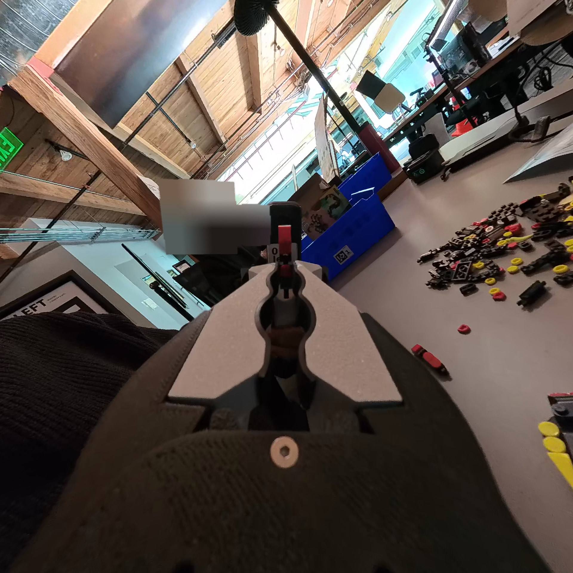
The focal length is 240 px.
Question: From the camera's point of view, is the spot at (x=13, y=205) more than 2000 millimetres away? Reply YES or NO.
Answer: YES

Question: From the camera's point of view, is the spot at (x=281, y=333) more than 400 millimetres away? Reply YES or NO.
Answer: NO

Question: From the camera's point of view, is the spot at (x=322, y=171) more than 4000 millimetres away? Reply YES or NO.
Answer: NO

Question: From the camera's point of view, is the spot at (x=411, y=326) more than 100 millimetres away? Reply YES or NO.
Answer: YES

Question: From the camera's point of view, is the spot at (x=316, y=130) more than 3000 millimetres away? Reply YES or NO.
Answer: NO

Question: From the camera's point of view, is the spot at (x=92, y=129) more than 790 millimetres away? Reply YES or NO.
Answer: YES

